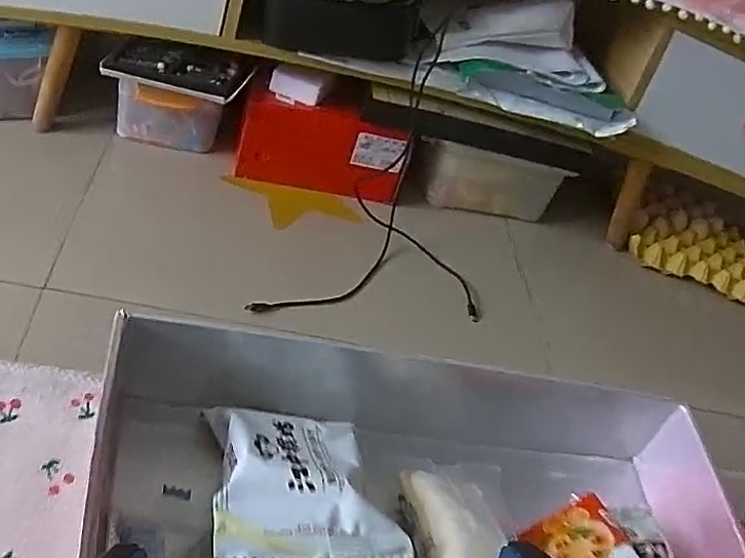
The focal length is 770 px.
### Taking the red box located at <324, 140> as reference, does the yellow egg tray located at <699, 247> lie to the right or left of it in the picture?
right

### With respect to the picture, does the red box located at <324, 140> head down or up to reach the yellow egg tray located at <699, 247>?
down

